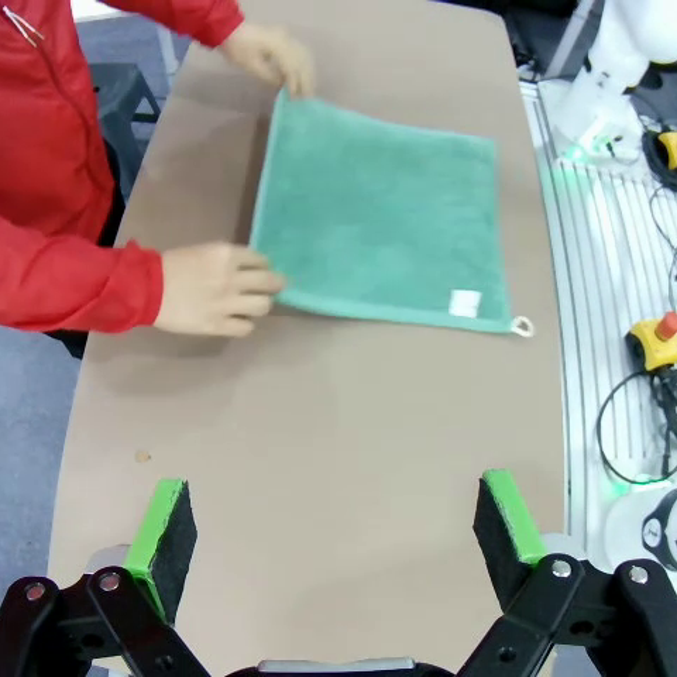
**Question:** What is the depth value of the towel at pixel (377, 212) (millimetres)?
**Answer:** 674 mm.

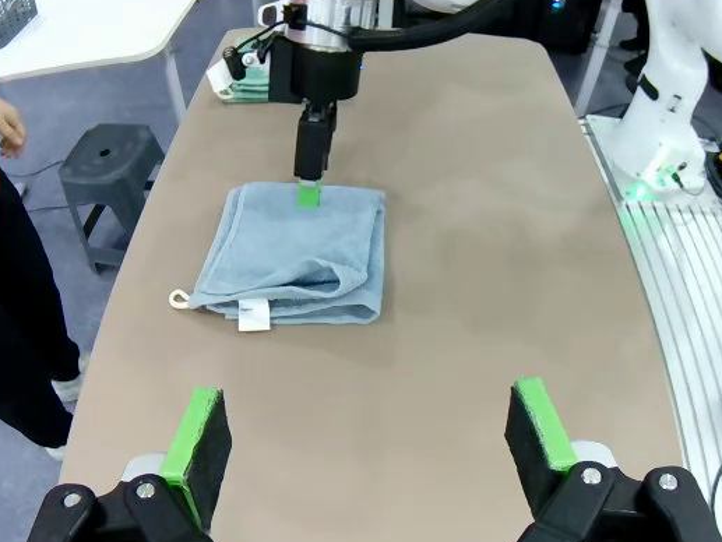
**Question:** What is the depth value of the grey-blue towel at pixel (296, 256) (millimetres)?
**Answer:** 546 mm.

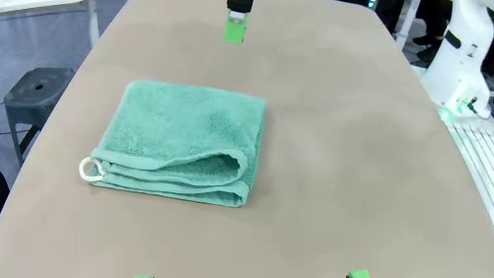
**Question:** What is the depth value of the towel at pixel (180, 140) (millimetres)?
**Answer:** 406 mm.

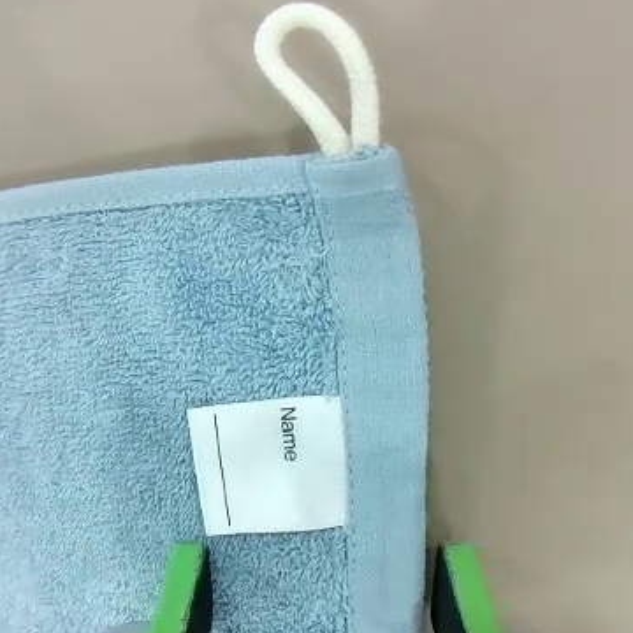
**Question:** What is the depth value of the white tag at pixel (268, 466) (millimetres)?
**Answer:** 140 mm.

